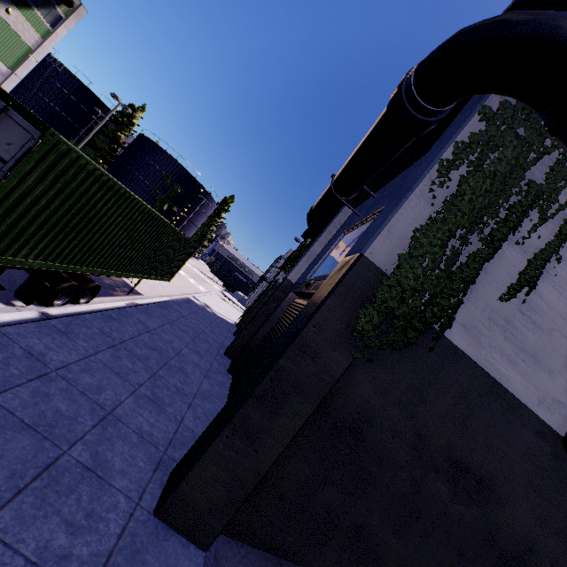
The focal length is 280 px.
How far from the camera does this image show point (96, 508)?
3602mm

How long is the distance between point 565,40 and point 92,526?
868cm

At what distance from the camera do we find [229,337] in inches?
717

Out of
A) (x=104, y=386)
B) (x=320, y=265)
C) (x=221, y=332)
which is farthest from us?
(x=221, y=332)

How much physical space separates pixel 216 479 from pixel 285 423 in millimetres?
1284

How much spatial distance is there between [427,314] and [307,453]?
318 cm

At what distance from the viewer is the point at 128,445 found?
4.87m

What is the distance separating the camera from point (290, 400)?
4.31 m

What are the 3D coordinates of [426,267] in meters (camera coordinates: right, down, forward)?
(2.21, -0.25, 4.37)

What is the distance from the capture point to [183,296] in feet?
63.6

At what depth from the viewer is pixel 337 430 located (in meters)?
4.89

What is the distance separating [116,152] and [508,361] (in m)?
60.2

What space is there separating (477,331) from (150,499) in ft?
20.1

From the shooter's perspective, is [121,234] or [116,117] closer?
[121,234]

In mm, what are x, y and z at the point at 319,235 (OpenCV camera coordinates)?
(1972, -2653, 15578)

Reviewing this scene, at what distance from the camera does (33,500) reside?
321cm

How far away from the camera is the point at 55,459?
3.78m

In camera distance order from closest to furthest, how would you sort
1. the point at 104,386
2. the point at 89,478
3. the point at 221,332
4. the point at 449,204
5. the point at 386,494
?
the point at 89,478
the point at 449,204
the point at 386,494
the point at 104,386
the point at 221,332

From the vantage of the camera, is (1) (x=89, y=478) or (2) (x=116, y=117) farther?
(2) (x=116, y=117)

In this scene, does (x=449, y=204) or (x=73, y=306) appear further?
(x=73, y=306)

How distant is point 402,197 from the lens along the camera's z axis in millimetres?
4746

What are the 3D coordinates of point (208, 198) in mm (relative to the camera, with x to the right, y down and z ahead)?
(-13640, -15416, 51656)

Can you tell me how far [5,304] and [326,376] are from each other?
23.2 feet
